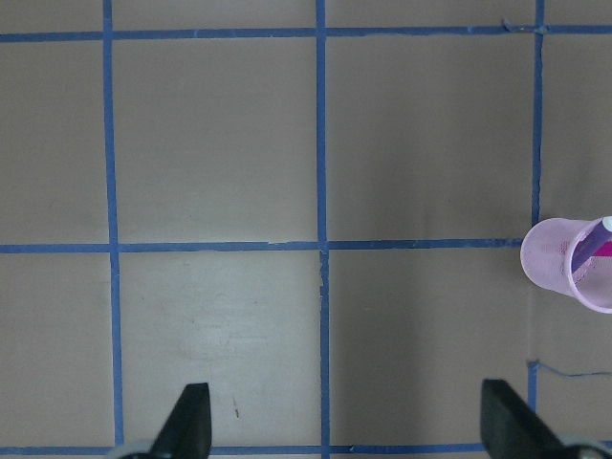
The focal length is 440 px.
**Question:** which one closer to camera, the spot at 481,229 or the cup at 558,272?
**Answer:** The cup at 558,272

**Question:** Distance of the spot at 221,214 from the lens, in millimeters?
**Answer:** Approximately 508 millimeters

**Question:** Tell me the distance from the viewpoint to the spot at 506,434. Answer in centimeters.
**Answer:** Approximately 12.6 centimeters

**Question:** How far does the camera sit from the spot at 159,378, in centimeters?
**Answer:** Approximately 51.7 centimeters

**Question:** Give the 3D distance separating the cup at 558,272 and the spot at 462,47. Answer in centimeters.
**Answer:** Approximately 26.5 centimeters

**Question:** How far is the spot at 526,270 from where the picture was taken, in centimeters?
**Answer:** Approximately 50.1 centimeters

